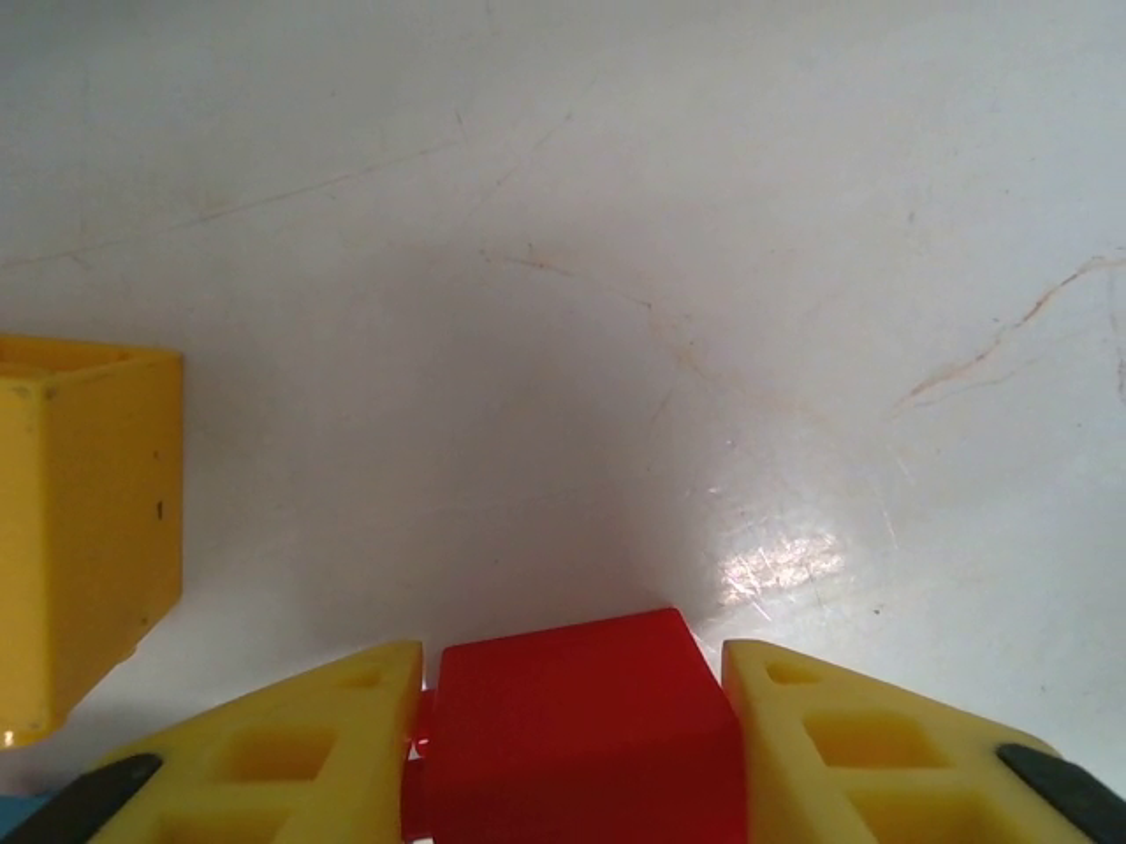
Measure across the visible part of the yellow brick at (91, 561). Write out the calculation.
Real span ≈ 4.5 cm
Endpoints: (91, 343), (91, 688)
Span in pixels = 688 - 343 = 345 px
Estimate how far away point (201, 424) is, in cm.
9.9
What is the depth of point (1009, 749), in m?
0.062
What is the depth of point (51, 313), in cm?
9.4
